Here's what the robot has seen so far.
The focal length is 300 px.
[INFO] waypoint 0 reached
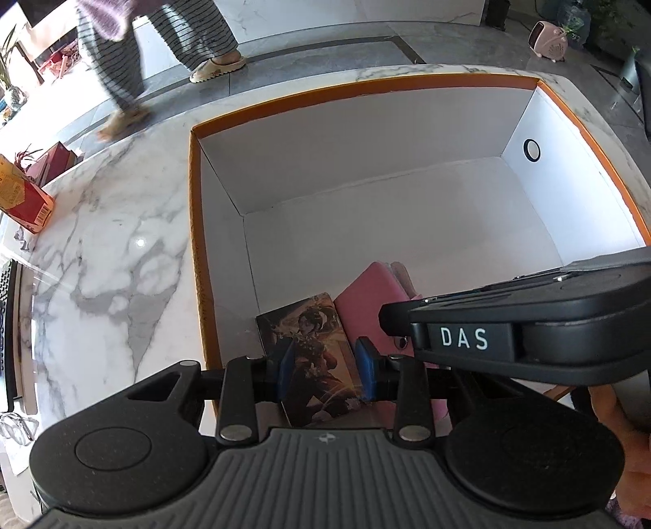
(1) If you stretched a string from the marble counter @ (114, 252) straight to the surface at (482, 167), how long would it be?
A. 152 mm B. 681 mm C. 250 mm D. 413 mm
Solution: D.
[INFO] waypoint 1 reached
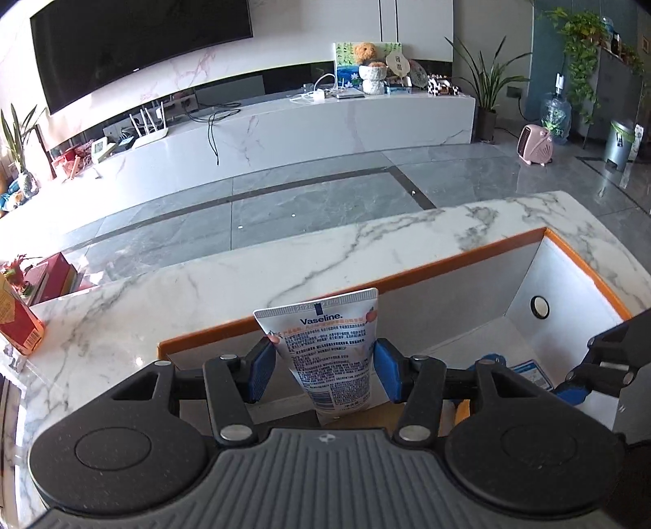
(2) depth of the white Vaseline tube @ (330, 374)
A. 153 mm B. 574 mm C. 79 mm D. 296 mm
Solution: A.
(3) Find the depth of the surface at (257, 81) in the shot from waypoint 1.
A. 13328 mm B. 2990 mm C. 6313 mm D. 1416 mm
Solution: D.
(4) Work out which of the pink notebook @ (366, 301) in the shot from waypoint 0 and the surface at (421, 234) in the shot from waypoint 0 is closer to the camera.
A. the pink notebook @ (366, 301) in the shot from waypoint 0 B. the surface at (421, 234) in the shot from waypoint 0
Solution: A.
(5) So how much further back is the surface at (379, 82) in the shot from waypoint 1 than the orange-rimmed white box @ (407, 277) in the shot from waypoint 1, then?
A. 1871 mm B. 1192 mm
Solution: B.
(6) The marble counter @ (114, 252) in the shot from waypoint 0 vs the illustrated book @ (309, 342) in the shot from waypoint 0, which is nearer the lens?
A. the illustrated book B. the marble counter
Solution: A.
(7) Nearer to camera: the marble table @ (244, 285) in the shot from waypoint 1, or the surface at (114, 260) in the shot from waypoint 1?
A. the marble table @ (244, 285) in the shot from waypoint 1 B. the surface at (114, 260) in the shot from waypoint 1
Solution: A.
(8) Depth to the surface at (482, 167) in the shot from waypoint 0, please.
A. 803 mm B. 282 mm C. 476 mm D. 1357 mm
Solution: B.
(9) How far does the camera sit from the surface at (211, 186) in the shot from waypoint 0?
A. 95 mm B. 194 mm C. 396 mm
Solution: B.
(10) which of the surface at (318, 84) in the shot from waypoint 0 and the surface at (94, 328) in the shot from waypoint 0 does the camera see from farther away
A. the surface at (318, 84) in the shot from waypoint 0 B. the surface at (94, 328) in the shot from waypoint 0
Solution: A.
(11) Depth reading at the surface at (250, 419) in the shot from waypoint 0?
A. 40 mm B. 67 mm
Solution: B.
